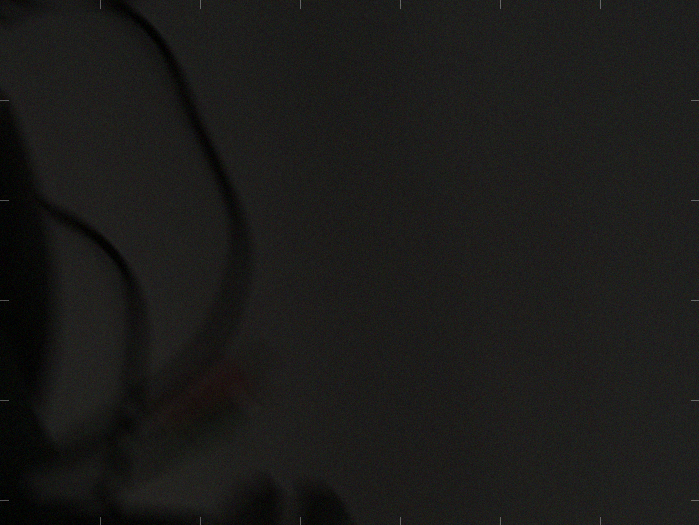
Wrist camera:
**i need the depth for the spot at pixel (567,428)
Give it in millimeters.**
396

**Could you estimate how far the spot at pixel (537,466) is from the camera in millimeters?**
389

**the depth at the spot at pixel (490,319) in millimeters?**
395

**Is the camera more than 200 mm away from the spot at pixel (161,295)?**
Yep

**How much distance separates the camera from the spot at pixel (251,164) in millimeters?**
378

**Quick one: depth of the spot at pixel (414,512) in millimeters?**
372

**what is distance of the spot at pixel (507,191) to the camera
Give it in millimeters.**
406

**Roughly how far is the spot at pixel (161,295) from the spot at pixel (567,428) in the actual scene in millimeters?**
157

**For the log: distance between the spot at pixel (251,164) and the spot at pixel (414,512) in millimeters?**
135

